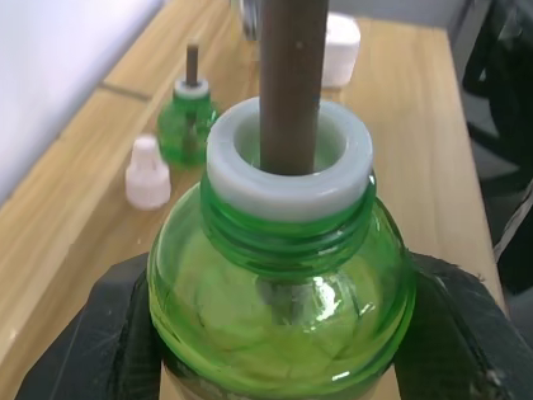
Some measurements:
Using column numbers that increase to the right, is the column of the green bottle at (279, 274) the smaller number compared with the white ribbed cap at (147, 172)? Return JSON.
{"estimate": "no"}
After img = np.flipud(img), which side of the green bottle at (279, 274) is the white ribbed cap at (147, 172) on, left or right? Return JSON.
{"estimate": "left"}
